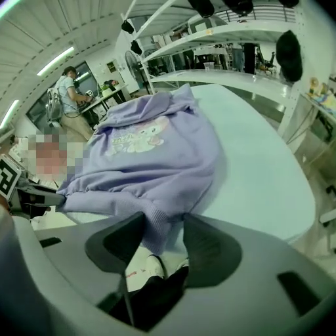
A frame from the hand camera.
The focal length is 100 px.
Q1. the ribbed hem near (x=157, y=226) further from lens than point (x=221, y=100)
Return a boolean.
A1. False

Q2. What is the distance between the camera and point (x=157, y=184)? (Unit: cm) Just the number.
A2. 13.6

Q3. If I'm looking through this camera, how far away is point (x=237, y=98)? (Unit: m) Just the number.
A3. 0.253

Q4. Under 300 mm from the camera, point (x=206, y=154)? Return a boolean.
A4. True

